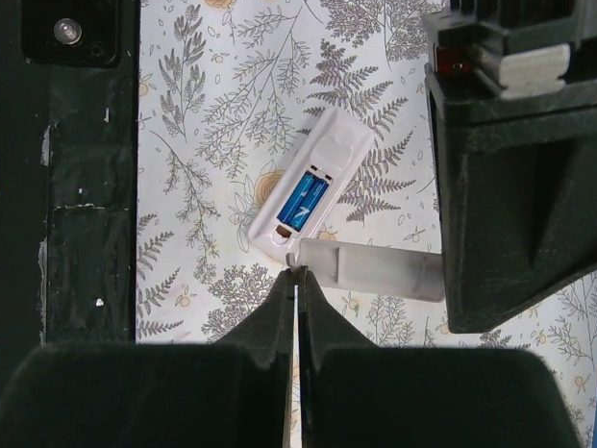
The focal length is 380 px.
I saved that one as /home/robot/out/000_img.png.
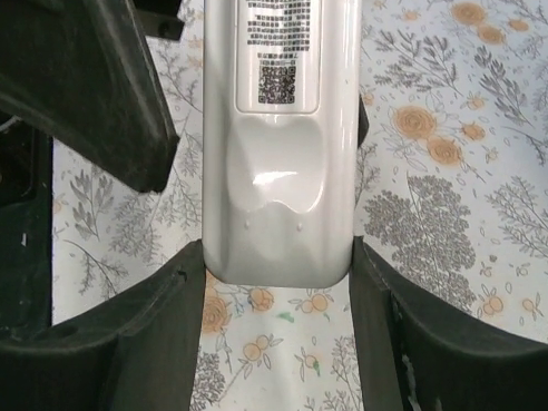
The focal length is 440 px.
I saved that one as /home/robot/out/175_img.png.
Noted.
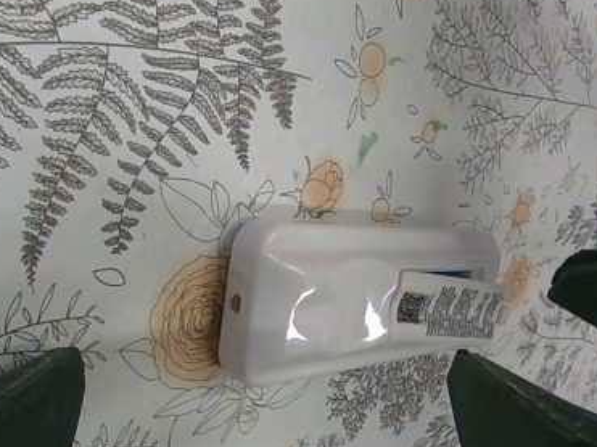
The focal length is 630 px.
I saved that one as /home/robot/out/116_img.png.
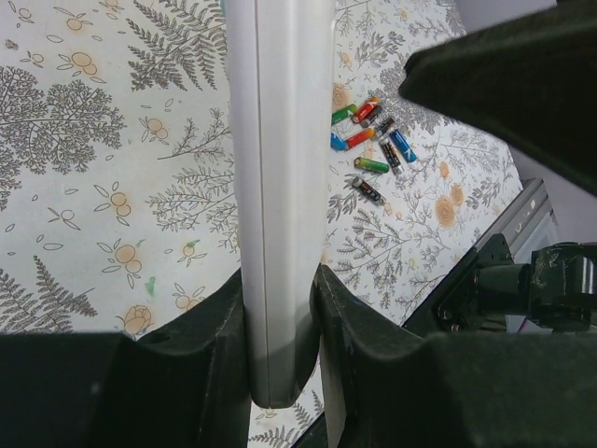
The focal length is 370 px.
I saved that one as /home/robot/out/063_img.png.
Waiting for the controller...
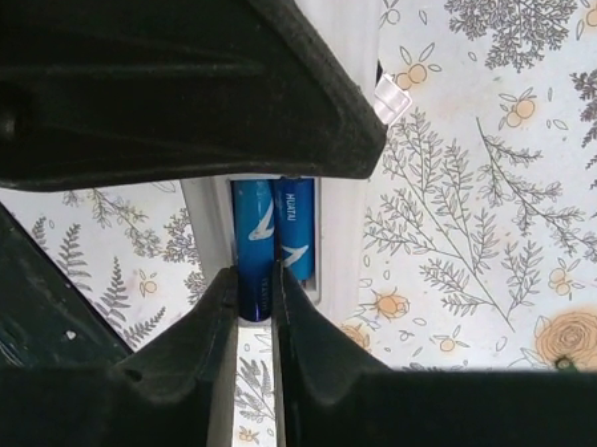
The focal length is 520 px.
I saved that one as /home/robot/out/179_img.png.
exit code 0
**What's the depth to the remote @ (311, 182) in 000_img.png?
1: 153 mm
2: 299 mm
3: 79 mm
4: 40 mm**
2

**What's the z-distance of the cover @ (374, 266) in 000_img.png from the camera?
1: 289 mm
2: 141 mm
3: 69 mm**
2

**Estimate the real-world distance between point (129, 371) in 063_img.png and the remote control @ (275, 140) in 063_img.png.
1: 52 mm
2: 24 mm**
1

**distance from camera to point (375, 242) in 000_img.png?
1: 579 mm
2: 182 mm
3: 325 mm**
3

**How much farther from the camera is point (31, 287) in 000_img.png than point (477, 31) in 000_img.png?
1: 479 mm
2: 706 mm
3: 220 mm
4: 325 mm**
3

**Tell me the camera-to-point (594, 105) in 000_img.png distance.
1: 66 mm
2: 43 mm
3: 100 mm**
1

